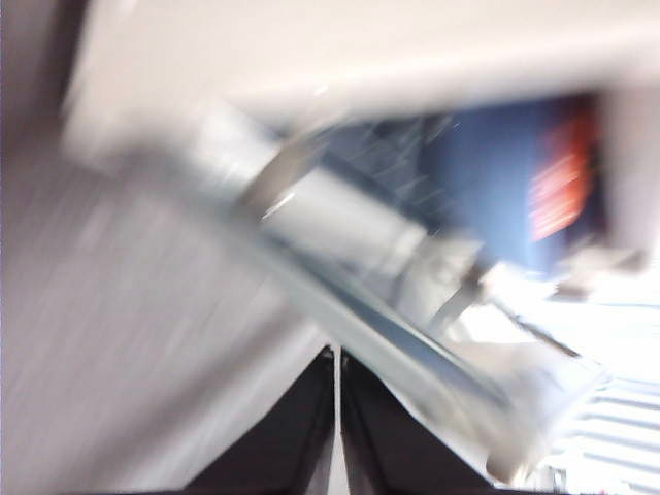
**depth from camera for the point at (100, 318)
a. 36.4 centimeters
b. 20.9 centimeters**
b

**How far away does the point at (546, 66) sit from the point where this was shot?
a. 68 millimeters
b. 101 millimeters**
b

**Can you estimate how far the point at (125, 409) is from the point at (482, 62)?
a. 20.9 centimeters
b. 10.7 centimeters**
a

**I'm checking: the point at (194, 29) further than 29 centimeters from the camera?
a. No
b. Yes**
a

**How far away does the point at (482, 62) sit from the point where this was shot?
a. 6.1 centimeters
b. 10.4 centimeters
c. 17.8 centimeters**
b

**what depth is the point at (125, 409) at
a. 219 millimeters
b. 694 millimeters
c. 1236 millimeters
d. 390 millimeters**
a

